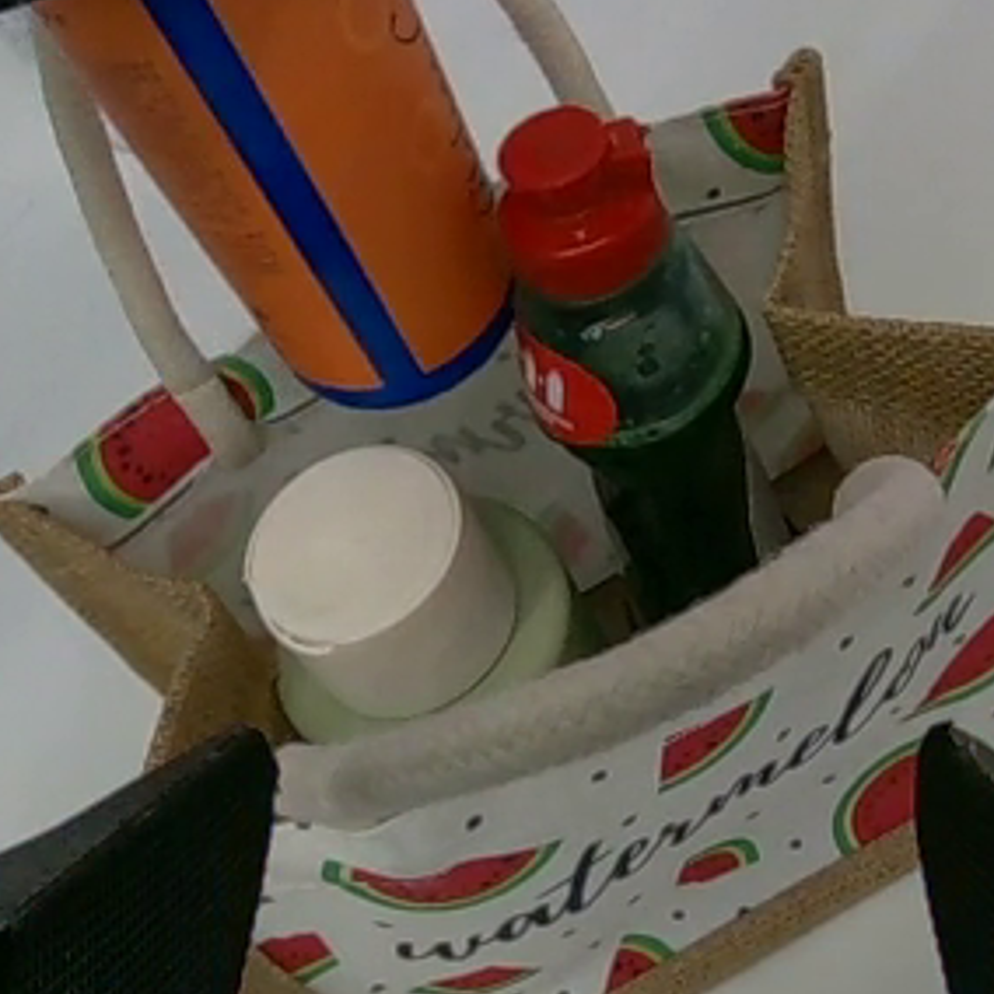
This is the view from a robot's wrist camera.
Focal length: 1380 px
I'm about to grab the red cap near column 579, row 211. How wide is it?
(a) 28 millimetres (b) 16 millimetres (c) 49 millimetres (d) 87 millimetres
(a)
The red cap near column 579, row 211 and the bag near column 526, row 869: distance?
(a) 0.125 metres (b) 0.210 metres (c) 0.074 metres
(a)
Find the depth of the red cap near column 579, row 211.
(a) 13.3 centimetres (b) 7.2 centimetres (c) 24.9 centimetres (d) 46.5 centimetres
(c)
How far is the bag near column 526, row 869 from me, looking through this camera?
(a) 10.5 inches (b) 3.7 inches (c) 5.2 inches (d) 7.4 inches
(a)
